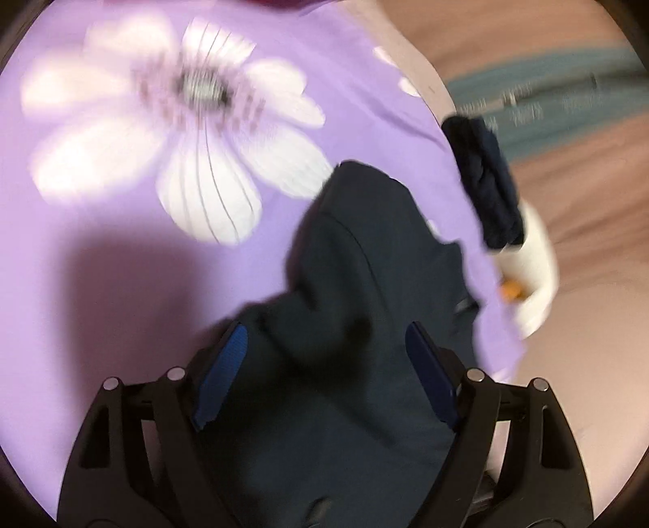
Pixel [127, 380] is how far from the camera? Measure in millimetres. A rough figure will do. About 87 millimetres.
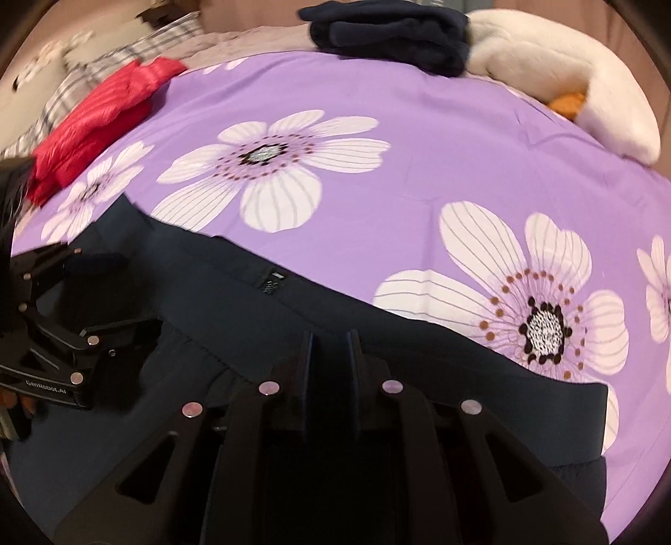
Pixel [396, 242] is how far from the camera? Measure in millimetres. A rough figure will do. About 175 millimetres.
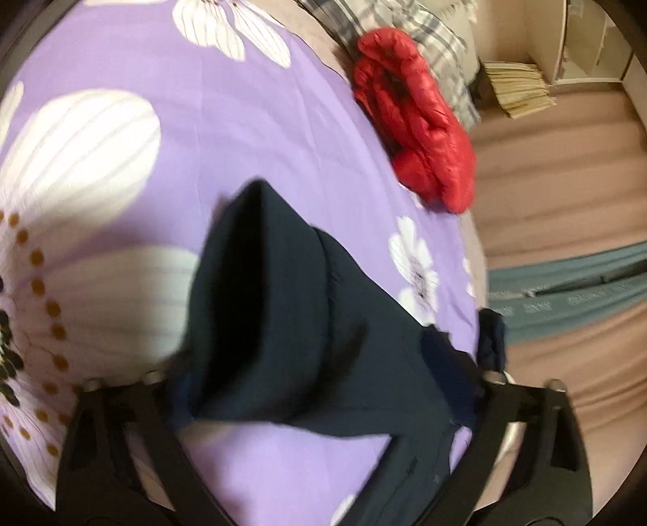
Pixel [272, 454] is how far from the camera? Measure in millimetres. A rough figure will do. About 120 millimetres.
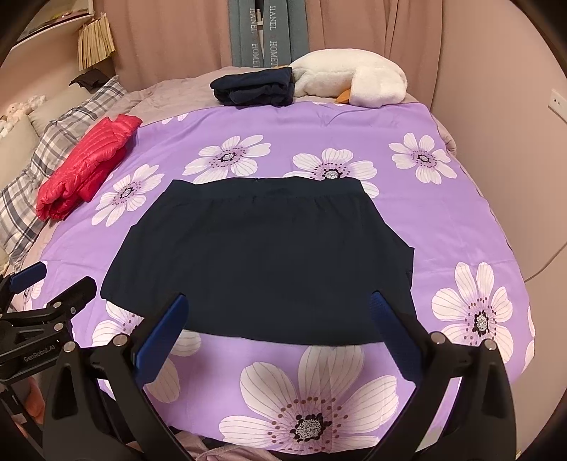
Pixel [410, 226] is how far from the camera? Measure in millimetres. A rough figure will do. About 394 millimetres.
